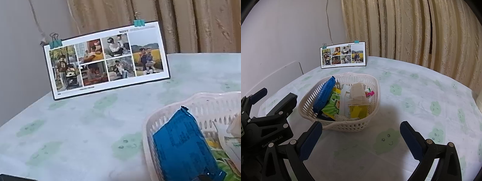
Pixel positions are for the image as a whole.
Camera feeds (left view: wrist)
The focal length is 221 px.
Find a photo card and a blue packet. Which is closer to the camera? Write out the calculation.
Photo card: at (108, 62), depth ≈ 51.3 cm
Blue packet: at (181, 150), depth ≈ 18.2 cm
Compare the depths: 18.2 < 51.3
Closer to the camera: blue packet
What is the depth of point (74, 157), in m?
0.317
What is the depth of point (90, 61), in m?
0.517
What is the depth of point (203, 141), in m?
0.174
